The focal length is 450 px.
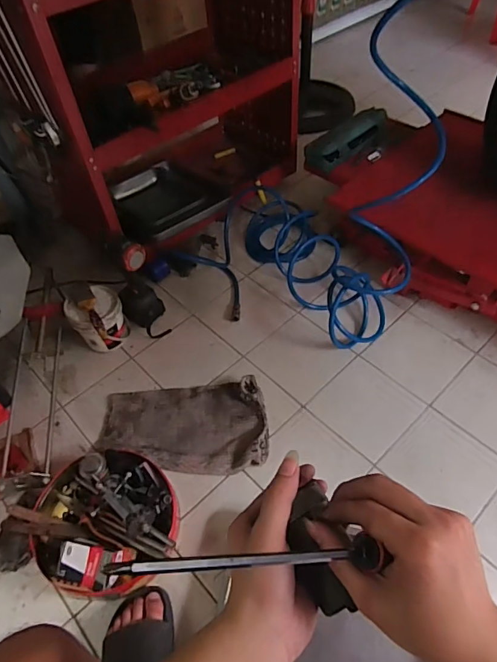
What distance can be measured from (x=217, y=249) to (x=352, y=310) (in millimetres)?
461

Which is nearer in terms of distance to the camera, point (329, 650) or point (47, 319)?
point (329, 650)

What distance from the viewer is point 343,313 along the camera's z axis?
116.8cm

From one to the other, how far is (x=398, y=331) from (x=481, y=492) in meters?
0.399

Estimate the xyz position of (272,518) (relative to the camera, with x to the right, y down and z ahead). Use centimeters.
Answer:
(1.8, 13.6, 32.1)

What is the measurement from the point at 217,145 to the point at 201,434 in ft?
3.455

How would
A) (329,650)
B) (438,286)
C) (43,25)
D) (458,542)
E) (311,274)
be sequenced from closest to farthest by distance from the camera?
(458,542)
(329,650)
(43,25)
(438,286)
(311,274)

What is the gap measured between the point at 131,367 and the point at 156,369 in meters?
0.065

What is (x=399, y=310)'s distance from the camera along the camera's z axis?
1.171 m

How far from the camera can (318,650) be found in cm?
72.2

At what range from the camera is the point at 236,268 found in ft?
4.265

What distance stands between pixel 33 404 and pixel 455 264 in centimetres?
105.7

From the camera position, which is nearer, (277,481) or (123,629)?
(277,481)

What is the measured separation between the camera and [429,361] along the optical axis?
1.058 m

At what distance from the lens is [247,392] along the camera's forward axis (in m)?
1.001

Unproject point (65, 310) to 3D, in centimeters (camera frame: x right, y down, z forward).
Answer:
(-42.9, -4.7, 105.9)

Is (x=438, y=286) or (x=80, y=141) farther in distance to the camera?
(x=438, y=286)

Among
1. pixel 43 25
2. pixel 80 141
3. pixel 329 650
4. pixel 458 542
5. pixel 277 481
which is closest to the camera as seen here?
pixel 458 542

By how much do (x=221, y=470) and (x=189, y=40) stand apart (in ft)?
5.543

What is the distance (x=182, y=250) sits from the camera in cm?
127.5

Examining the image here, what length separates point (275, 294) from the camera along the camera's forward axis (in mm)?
1226

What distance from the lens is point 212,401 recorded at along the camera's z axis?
1.020m

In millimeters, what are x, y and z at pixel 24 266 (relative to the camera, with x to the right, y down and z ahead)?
(-471, -134, 951)
